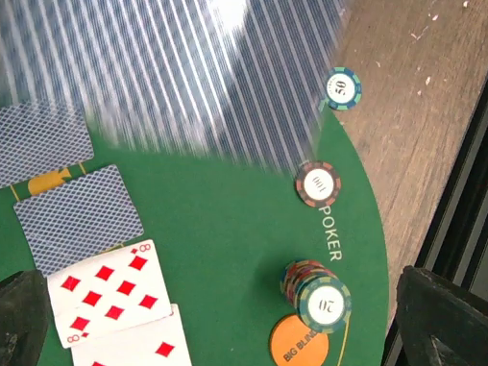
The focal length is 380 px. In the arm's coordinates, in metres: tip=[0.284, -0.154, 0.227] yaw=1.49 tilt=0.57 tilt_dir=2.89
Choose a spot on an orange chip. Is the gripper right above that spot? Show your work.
Orange chip: at (298, 348)
Going straight down, the gripper lands at: (193, 231)
Gap right in the picture ≈ 0.086 m
Gap up in the picture ≈ -0.095 m
Picture right, in the arm's axes = (cos(yaw), sin(yaw)) = (cos(1.49), sin(1.49)) = (0.081, 0.997)
Picture up, in the arm's axes = (-sin(yaw), cos(yaw)) = (-0.997, 0.081)
Move = gap right · picture right + gap up · picture up = 0.086 · (0.081, 0.997) + (-0.095) · (-0.997, 0.081) = (0.102, 0.078) m
Target = tip + move = (0.284, -0.154) + (0.102, 0.078) = (0.386, -0.076) m
Distance to move = √(0.102² + 0.078²) = 0.128 m
Lined up (within 0.02 m)? 0.128 ≥ 0.02, so no
